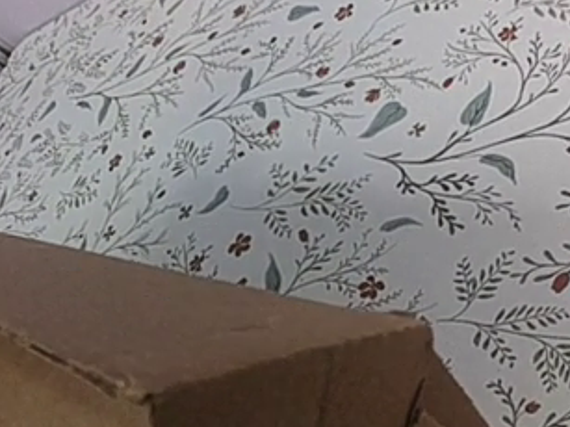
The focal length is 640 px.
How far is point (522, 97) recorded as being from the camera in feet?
1.118

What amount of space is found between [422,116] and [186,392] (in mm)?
328

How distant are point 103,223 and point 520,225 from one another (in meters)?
0.338

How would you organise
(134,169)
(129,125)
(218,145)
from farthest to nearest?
(129,125) → (134,169) → (218,145)

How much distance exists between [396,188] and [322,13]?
7.68 inches

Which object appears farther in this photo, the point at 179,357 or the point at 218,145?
the point at 218,145

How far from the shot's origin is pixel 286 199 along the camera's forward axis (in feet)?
1.318

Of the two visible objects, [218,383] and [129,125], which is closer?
[218,383]

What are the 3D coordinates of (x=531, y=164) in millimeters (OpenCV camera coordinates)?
(129, -28, 316)

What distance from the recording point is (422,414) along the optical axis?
9.9 centimetres

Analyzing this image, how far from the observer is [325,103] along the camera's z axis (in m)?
0.428

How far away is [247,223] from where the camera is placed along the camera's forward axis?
41.1 centimetres

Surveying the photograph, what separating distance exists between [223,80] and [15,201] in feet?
0.927

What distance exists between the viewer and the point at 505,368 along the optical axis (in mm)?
270

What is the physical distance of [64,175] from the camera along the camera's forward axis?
592 mm

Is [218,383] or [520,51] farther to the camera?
[520,51]

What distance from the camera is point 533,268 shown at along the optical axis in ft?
0.942

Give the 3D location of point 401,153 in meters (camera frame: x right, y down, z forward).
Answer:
(0.069, -0.036, 0.369)

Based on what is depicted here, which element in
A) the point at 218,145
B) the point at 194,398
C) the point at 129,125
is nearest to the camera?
the point at 194,398

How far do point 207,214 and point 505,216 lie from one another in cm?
21.1

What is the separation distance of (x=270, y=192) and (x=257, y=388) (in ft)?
1.117

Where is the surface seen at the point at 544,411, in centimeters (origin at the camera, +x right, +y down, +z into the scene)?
(11.4, 8.3, 25.0)

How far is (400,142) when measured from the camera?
0.375 m
